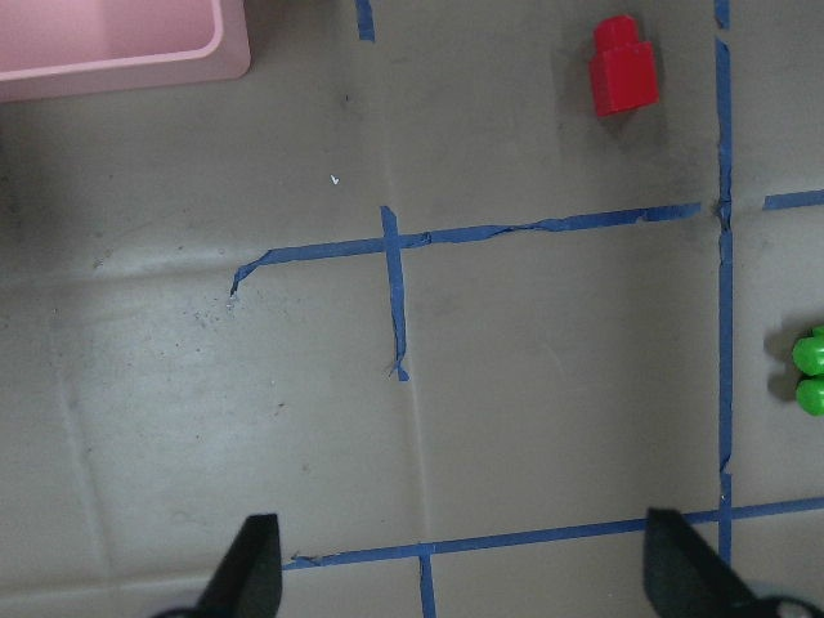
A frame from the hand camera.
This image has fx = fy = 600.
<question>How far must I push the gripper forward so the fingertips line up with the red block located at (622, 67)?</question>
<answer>9.2 in</answer>
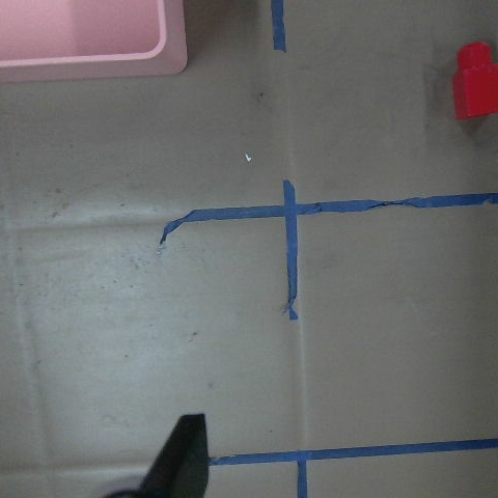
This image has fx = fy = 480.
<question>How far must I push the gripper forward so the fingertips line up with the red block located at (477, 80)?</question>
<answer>9.6 in</answer>
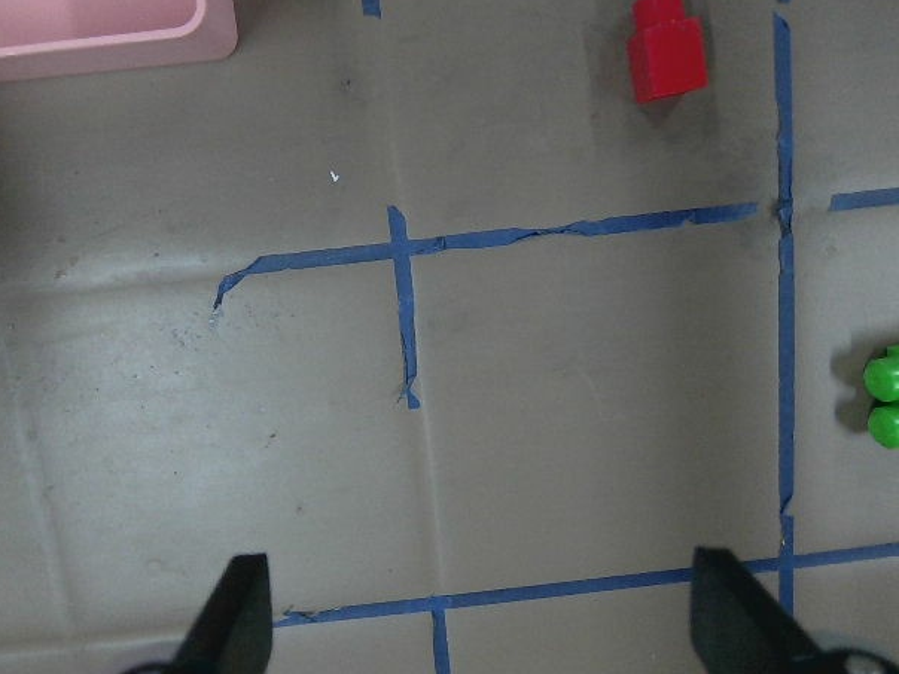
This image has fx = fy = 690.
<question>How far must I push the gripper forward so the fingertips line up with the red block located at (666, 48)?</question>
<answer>9.2 in</answer>
